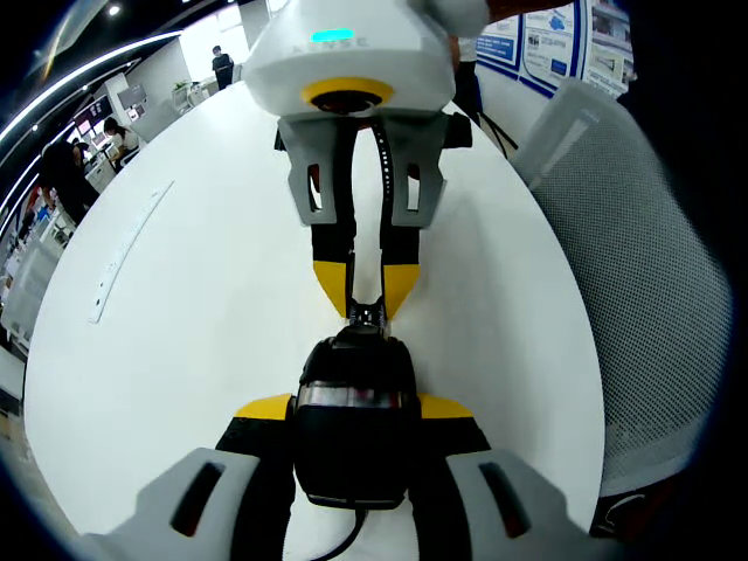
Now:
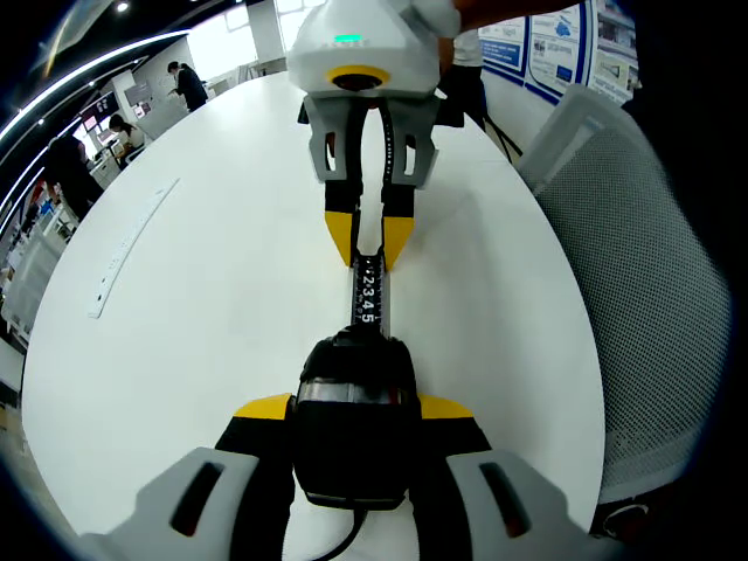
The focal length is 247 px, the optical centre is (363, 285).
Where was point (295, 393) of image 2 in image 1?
[295, 393]
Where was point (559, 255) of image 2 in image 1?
[556, 252]
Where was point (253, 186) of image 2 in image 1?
[246, 189]
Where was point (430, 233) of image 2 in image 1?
[426, 233]
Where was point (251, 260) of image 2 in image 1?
[247, 265]
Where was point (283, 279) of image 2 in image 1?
[279, 285]
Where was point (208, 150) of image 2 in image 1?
[201, 153]
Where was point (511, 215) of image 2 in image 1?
[508, 213]
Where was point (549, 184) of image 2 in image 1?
[545, 177]
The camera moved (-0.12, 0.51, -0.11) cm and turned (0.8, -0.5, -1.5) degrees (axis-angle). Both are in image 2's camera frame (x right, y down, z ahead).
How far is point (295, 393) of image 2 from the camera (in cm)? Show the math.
Same point in image 1: (295, 393)
Lens distortion: too large to triangulate
Depth ≈ 14.8 cm
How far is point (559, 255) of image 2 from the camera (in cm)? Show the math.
Same point in image 1: (556, 252)
Lens distortion: too large to triangulate
Depth ≈ 19.9 cm
